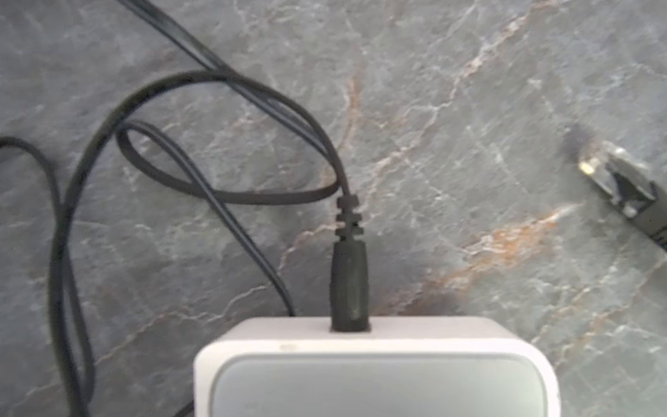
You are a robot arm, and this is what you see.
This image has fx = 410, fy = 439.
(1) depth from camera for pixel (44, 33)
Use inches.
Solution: Maybe 4.5 in.
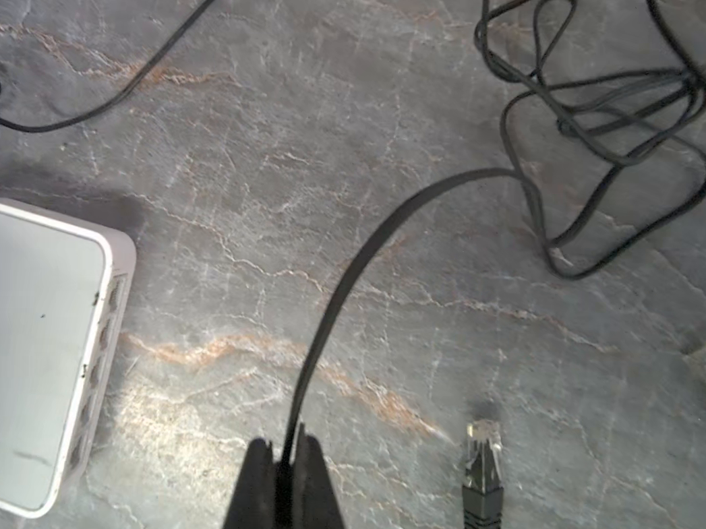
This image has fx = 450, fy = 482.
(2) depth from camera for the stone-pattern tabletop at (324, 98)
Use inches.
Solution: Maybe 7.0 in.
